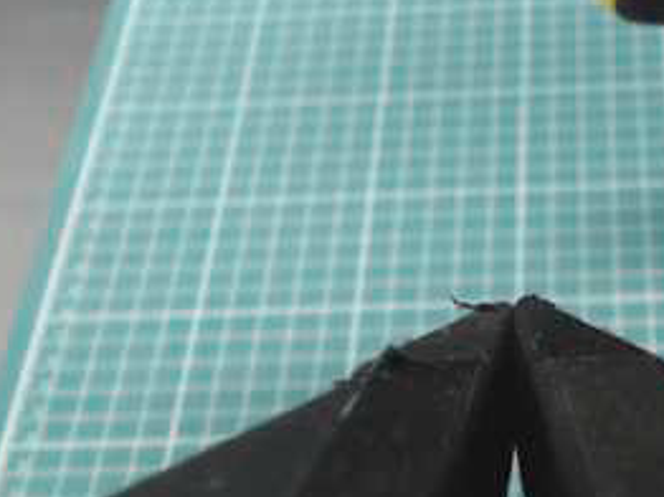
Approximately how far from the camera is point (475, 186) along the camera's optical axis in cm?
52.2

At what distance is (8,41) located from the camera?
0.614 m

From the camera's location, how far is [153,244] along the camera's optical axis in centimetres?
52.7

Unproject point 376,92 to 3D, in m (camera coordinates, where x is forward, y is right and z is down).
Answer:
(0.562, 0.015, -0.053)

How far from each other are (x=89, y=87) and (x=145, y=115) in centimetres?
2.9

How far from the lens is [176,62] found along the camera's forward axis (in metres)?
0.590

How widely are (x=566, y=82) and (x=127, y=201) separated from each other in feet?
0.492

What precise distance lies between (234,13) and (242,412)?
0.615 ft

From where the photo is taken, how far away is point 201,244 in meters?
0.523

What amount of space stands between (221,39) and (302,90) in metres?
0.044

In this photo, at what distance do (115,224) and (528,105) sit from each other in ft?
0.460

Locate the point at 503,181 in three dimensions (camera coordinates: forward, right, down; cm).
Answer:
(52.1, 5.4, -2.1)

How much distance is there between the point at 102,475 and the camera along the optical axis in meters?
0.464

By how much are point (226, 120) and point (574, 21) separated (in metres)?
0.125

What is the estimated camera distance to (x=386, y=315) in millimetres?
489

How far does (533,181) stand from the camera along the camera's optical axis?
51.9 centimetres

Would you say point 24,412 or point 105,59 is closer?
point 24,412

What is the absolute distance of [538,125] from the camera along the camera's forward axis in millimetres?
537

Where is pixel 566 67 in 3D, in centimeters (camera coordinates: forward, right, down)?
(55.5, 7.9, -6.1)
